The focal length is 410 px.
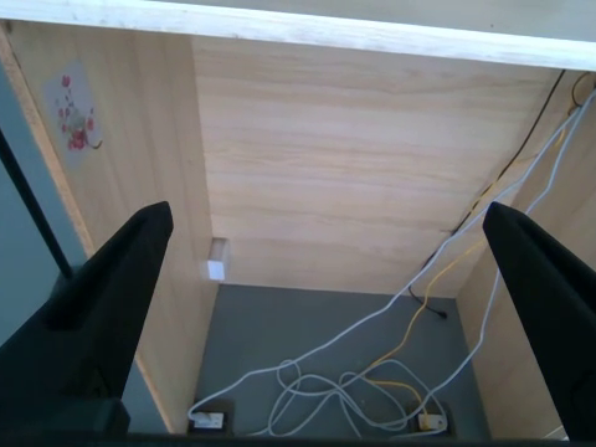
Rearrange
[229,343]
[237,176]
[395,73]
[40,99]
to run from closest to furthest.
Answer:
1. [40,99]
2. [395,73]
3. [237,176]
4. [229,343]

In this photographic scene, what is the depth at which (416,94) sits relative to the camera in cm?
82.7

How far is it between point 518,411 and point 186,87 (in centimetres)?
97.1

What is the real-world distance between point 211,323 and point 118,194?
0.73m

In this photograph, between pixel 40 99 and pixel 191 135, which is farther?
pixel 191 135

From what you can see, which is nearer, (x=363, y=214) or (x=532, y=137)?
(x=532, y=137)

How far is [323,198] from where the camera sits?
1.01 m

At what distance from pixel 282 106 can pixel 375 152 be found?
22.6 centimetres

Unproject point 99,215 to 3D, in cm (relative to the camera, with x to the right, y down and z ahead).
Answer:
(-21.4, -0.8, 45.9)

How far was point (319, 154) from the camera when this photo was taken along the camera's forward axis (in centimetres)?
92.3

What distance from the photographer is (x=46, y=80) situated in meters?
0.35

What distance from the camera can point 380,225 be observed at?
3.499 feet

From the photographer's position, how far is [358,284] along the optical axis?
123.2cm

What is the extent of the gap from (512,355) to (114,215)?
2.988 ft

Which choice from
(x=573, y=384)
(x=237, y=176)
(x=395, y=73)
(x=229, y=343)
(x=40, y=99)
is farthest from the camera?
(x=229, y=343)

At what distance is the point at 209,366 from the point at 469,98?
87.4 centimetres

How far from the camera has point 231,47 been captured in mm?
770

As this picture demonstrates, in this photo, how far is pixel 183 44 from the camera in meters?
0.71

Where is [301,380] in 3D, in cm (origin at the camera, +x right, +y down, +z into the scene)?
(0.9, 40.5, 107.4)

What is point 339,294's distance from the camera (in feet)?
4.07

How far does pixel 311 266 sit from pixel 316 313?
14.0 centimetres

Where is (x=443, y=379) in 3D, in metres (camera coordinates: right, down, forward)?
(0.385, 0.412, 1.097)

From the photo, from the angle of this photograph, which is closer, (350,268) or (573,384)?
(573,384)
